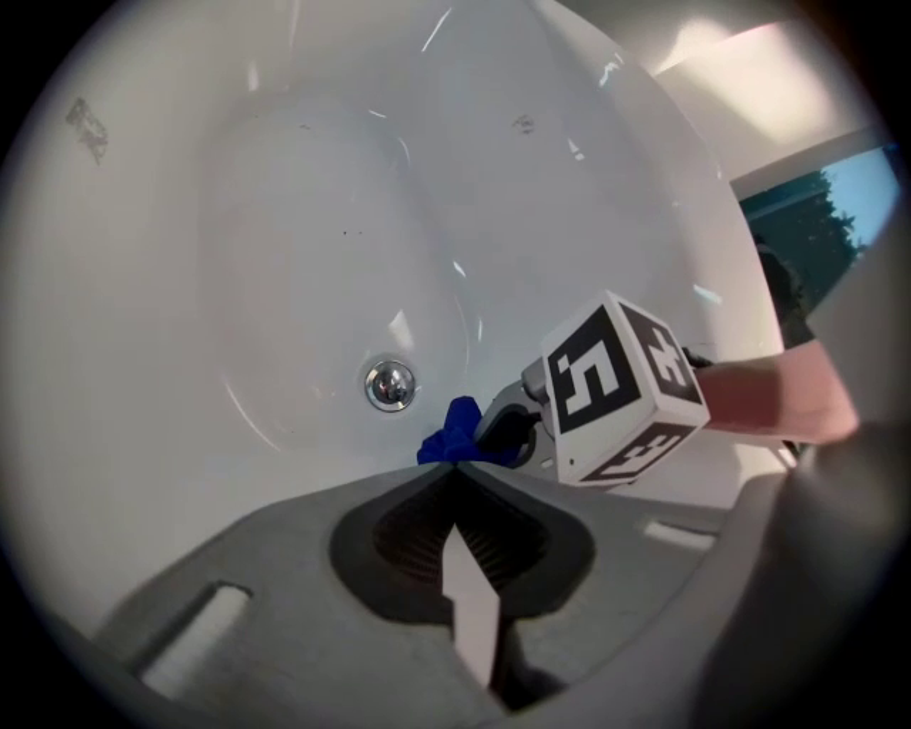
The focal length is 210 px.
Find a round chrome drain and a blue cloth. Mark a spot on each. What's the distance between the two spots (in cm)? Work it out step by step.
Round chrome drain: pixel (390, 387), depth ≈ 26.3 cm
Blue cloth: pixel (450, 444), depth ≈ 19.8 cm
Difference in the image plane ≈ 9.0 cm
Depth difference = 26.3 − 19.8 = 6.5 cm
Straight-line distance = √(difference in the image plane² + depth difference²) = √(9.0² + 6.5²) = 11.1 cm
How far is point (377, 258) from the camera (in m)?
0.256
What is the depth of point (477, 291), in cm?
29.4
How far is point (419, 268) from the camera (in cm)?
27.6
